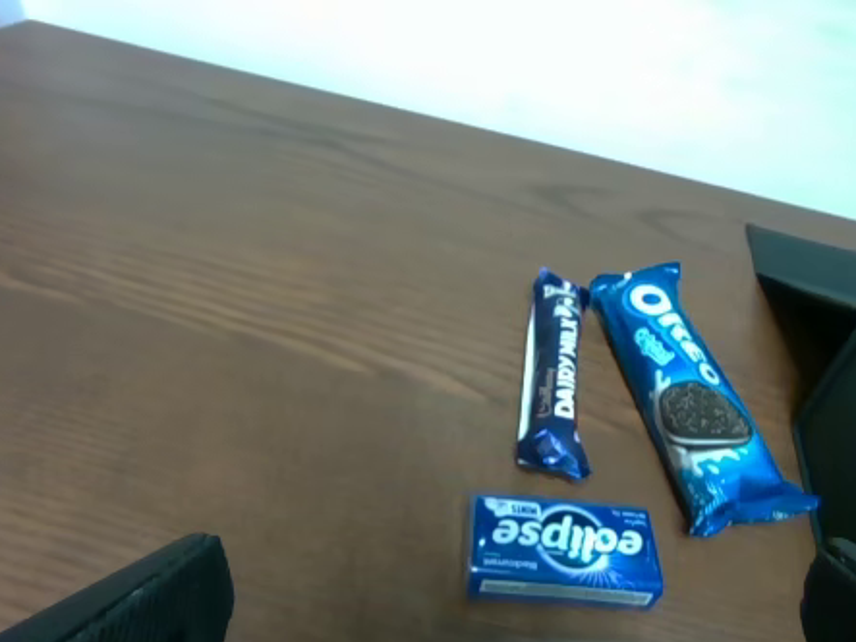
> If the blue Eclipse box @ (567, 552) were knocked straight sideways toward the closer of the photo's left and right edges, which edge would it head for, left or right?
right
> If this photo were printed mirror-reversed across a two-page spread, which page would the blue Eclipse box @ (567, 552) be on, left or right?
left
> In a right-to-left scan of the image, is the blue Oreo packet @ (733, 490) met after or before the midpoint?
before
> Which side edge, left or right, would the blue Oreo packet @ (733, 490) leave the frame through if it took the shortest horizontal path out?
right
